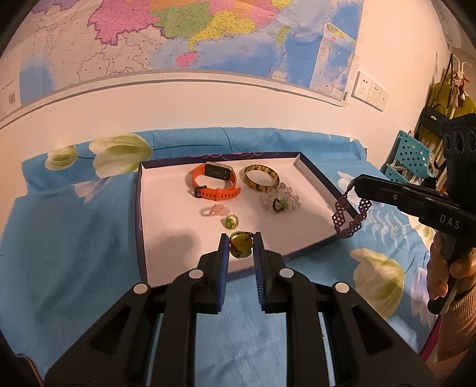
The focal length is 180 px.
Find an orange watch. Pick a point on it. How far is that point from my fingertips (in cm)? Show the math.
Where the fingertips would meet: at (239, 239), depth ≈ 13.1 cm
Orange watch: at (214, 170), depth ≈ 27.6 cm
Forward = object depth - fingertip depth = 27.6 - 13.1 = 14.5 cm
Right of the fingertips ≈ -3.9 cm
Down from the fingertips ≈ -6.8 cm
Straight-line distance = sqrt(forward^2 + right^2 + down^2) = sqrt(14.5^2 + (-3.9)^2 + (-6.8)^2) = 16.5 cm
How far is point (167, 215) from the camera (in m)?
0.216
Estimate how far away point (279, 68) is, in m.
0.303
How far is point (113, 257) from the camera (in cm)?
15.7
